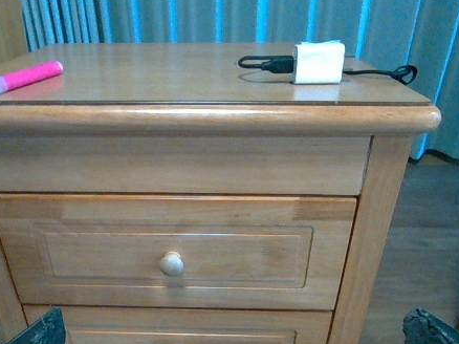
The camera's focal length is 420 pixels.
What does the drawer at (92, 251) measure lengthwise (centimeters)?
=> approximately 37.1 centimeters
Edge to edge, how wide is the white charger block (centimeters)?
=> approximately 4.8 centimeters
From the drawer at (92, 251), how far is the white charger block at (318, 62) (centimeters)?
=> approximately 30.2 centimeters
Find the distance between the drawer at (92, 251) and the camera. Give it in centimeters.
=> approximately 45.5 centimeters
